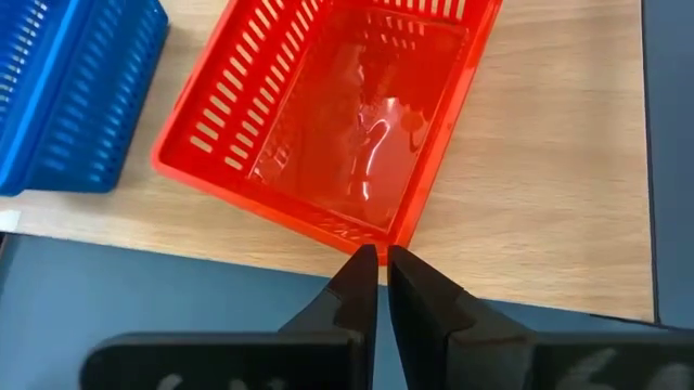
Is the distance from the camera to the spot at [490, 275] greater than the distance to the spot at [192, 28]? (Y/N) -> N.
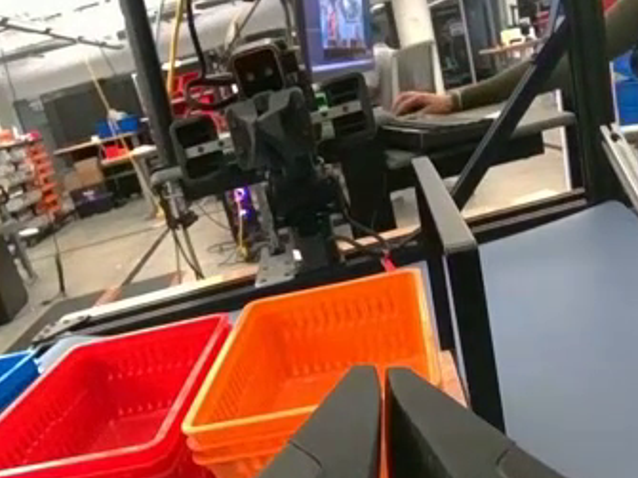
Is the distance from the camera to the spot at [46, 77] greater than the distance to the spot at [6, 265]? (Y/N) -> Y.
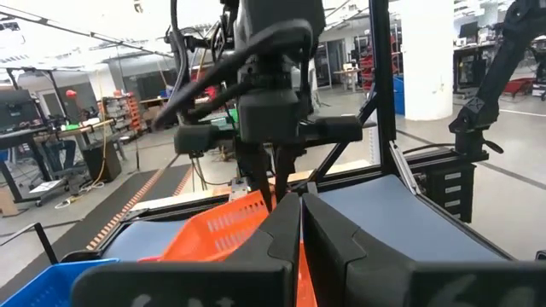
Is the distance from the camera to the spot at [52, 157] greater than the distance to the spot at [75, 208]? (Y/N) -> Y.
